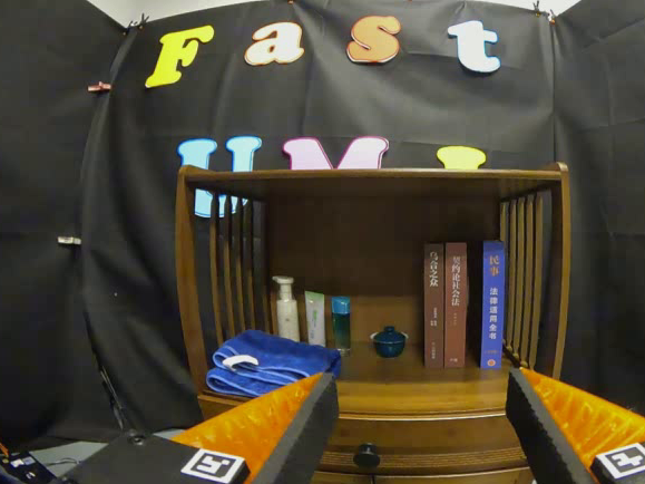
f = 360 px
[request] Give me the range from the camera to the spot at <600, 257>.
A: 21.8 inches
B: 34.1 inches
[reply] B
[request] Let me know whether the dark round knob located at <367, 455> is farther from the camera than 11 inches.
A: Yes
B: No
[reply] A
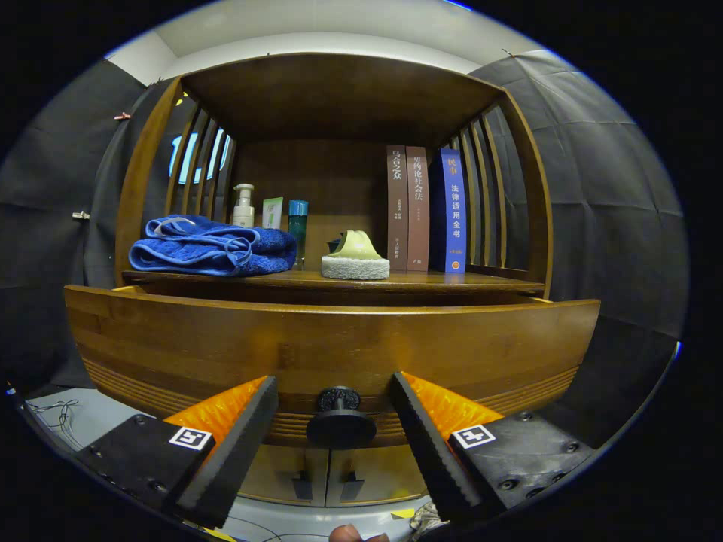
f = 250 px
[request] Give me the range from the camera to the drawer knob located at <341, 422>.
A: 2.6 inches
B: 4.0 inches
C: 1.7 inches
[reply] B
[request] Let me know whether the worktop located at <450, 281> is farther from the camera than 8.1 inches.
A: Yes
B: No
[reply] A
